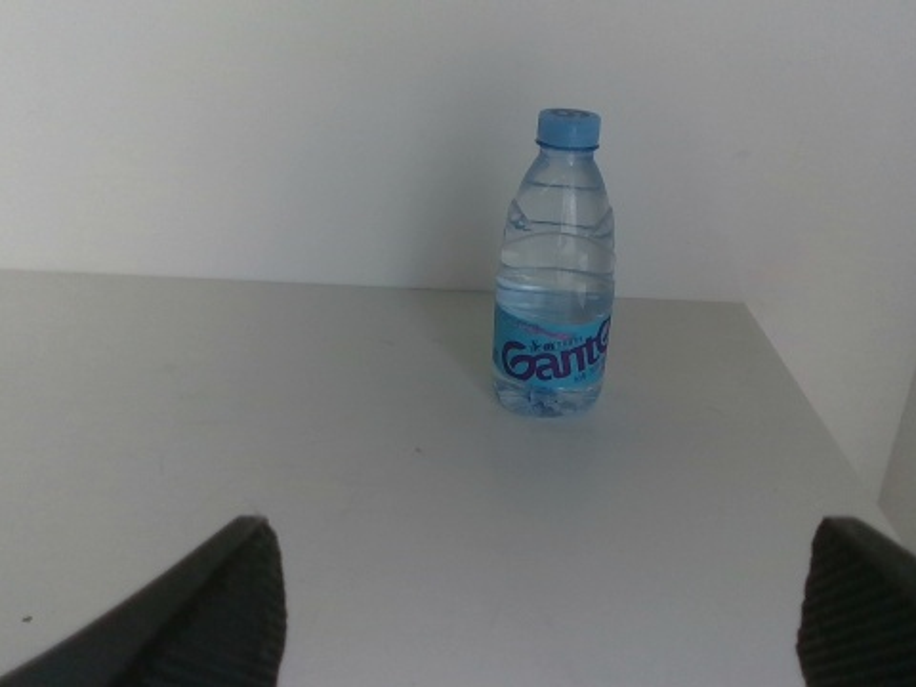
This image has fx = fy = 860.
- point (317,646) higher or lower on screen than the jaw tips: lower
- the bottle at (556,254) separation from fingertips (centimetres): 36.1
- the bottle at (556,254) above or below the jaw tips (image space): above
